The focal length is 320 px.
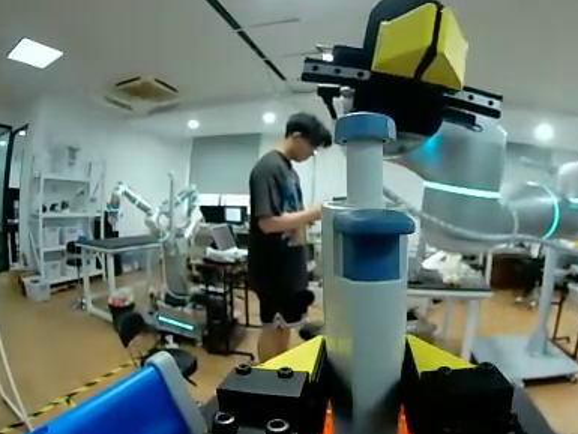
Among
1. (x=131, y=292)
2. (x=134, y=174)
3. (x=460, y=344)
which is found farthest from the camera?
(x=134, y=174)

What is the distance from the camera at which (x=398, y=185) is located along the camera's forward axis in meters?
5.00

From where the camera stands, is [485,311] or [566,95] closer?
[566,95]

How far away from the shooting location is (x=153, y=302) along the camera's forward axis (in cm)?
283.7

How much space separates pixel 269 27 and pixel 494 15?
177.3cm

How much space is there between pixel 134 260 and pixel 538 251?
6474mm

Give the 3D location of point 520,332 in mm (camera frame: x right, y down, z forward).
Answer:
(2270, 1207, 2445)

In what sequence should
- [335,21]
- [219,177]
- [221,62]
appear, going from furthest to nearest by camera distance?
1. [219,177]
2. [221,62]
3. [335,21]

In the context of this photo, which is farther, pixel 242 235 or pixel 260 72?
pixel 242 235

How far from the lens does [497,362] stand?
5.766 ft

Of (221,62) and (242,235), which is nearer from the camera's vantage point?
(221,62)

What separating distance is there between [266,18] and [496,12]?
174.0 cm

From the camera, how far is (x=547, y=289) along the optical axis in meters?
1.75

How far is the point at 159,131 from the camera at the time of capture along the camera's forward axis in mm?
5623

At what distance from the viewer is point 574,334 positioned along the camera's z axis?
2.11 m

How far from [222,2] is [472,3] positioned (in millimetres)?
1776

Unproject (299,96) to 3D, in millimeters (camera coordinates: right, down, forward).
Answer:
(86, -1513, 3849)

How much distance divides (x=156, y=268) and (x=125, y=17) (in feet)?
11.91

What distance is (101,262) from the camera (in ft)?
14.10

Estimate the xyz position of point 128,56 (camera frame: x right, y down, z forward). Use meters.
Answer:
(-1.742, -1.590, 2.676)

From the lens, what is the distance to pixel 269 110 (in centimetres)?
442.0

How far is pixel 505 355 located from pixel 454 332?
33.07 inches

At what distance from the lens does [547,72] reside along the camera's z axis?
2091 millimetres
